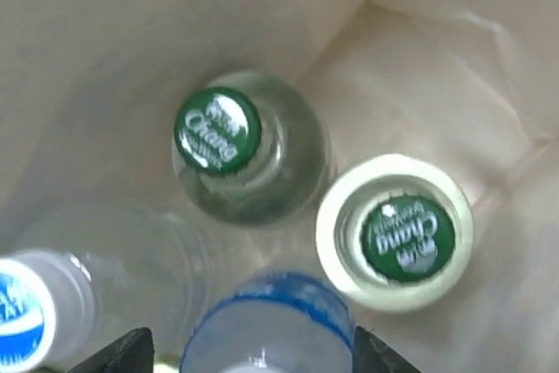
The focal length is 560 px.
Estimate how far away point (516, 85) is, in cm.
27.3
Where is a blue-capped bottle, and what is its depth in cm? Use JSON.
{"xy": [266, 360], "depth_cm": 15.8}
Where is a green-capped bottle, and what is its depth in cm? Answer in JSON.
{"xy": [250, 140], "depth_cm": 16.8}
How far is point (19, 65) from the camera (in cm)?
15.1
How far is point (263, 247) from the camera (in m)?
0.335
